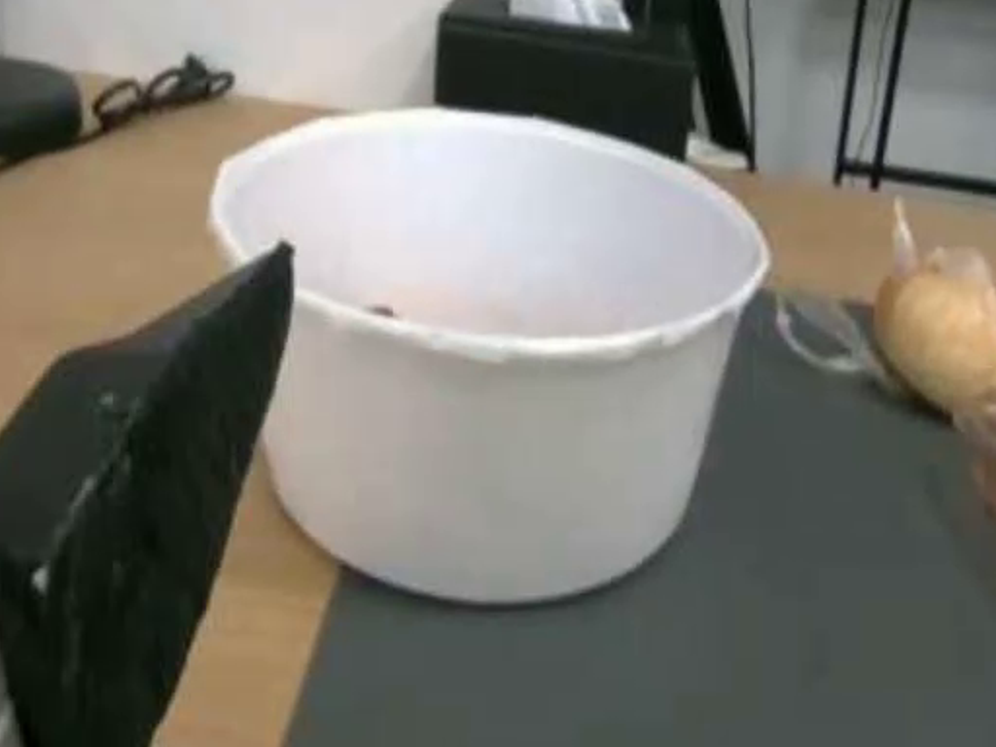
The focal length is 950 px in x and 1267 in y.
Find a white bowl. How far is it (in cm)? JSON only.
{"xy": [491, 360], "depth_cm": 29.6}
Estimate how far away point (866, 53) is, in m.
3.030
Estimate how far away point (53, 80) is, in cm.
71.5
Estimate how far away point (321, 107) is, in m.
0.859
